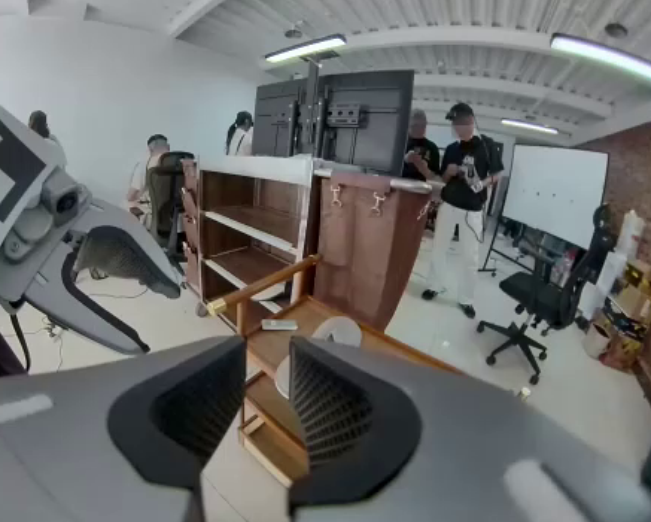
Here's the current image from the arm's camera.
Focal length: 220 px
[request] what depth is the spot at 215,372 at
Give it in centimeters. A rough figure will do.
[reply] 8 cm
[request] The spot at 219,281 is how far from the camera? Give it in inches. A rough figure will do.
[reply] 53 in
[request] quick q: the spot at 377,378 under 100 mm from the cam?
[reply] yep
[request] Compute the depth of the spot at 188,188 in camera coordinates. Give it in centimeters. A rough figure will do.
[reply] 107 cm
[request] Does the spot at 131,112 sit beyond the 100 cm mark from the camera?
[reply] yep
